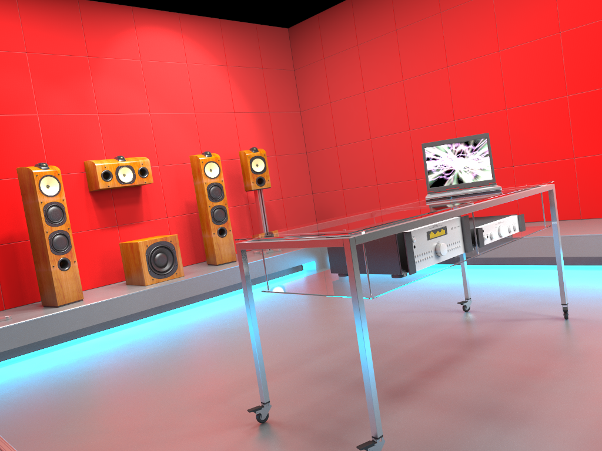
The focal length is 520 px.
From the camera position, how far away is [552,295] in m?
3.04

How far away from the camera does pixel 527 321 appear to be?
104 inches

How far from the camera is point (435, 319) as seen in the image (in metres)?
2.92

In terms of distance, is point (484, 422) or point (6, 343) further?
point (6, 343)

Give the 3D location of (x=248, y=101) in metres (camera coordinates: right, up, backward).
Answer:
(-0.58, 1.37, -5.76)

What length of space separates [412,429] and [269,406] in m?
0.53

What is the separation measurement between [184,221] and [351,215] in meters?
3.19

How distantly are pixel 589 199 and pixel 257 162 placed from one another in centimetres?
292

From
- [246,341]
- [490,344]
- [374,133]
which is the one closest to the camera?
[490,344]

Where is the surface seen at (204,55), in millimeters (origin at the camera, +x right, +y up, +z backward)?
(-1000, 1760, -5391)

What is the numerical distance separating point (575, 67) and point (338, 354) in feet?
10.2

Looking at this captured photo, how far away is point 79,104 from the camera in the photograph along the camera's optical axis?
14.7 feet

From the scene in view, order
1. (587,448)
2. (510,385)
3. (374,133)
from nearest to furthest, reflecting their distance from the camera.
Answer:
1. (587,448)
2. (510,385)
3. (374,133)

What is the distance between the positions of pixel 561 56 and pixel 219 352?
11.4 feet

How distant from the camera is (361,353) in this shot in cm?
153

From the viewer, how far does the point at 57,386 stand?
2.74 metres

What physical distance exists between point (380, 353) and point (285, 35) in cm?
472

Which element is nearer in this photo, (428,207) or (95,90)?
(428,207)

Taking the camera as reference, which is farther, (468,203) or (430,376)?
(430,376)

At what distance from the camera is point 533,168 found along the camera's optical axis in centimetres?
443

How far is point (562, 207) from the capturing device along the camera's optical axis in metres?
4.32

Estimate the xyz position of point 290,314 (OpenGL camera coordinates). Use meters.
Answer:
(-0.07, -0.61, -3.55)

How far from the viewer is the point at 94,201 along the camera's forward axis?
4.53 m
